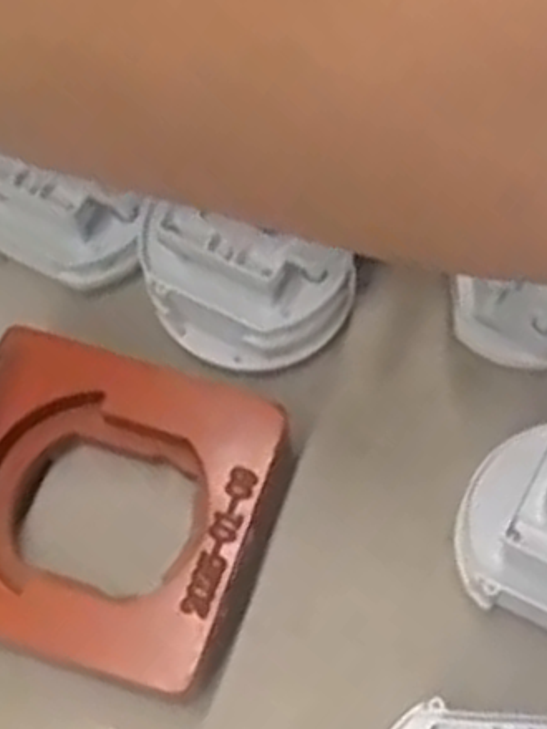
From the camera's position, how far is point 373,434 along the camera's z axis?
0.432 metres

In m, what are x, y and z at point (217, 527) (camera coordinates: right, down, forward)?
(-0.017, 0.051, 0.385)

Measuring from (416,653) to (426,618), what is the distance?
0.49 inches

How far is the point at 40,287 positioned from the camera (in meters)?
0.447

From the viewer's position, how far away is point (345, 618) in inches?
16.00

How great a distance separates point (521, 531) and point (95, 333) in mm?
168

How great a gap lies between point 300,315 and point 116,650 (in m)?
0.123

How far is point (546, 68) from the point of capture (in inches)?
10.84

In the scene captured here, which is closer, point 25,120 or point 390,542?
point 25,120

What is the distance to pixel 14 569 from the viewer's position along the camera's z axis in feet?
1.278

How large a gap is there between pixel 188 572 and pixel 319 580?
55 millimetres

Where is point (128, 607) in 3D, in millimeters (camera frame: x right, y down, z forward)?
(-45, 75, 377)

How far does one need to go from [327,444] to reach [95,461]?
8.0cm

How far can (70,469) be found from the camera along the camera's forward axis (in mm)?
419

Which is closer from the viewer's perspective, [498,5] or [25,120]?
[498,5]

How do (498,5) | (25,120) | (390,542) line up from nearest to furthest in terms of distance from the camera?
(498,5)
(25,120)
(390,542)

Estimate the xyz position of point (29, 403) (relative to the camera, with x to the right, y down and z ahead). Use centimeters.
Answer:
(-7.9, 1.3, 40.4)

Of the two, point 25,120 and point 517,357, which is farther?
point 517,357

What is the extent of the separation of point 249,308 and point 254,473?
0.056 m

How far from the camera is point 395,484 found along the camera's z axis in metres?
0.426

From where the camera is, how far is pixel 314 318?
0.413m

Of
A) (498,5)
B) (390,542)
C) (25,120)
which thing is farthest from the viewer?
(390,542)

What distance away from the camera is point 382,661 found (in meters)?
0.398
